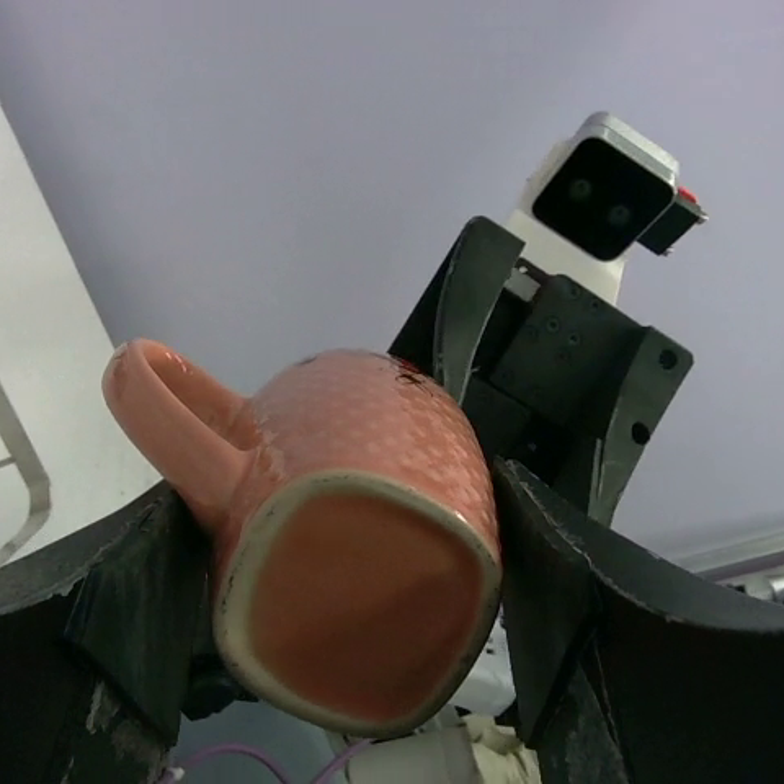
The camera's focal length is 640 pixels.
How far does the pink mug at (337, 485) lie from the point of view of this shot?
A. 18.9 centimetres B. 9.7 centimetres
B.
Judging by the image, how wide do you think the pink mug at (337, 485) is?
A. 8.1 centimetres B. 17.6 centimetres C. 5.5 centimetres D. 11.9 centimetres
C.
